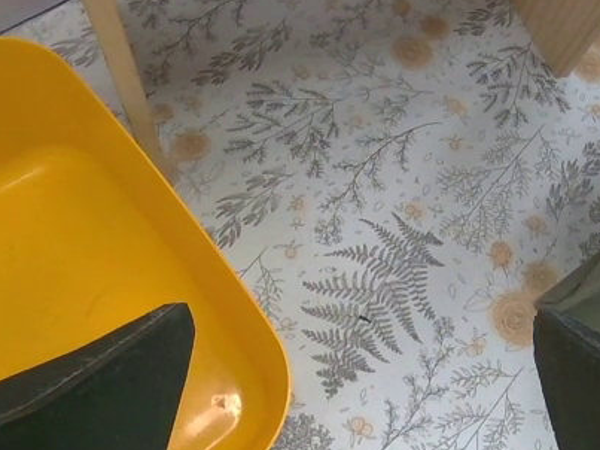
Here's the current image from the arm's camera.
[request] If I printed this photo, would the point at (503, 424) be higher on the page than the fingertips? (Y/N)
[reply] N
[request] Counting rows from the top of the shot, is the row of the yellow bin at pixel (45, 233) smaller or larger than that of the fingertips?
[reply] smaller
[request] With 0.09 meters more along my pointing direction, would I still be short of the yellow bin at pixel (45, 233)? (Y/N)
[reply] Y
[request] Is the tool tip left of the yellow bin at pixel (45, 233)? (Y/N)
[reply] N
